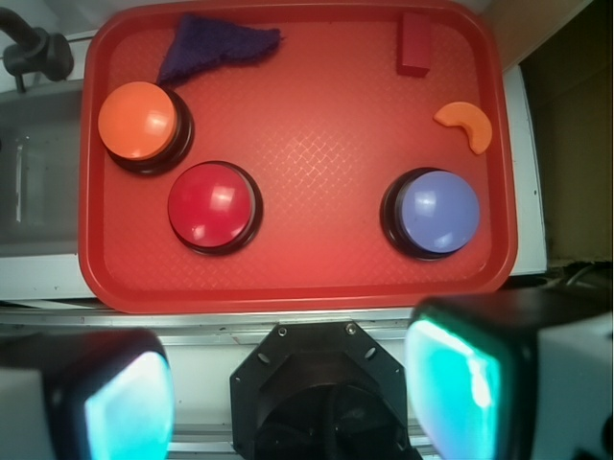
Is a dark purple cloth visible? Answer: yes
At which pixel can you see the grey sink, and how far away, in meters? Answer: (38,191), 0.30 m
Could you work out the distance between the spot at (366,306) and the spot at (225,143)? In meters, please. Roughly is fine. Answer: 0.20 m
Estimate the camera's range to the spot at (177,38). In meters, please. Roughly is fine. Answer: 0.29 m
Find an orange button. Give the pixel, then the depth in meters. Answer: (140,122), 0.27 m
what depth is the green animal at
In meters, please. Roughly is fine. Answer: not in the image
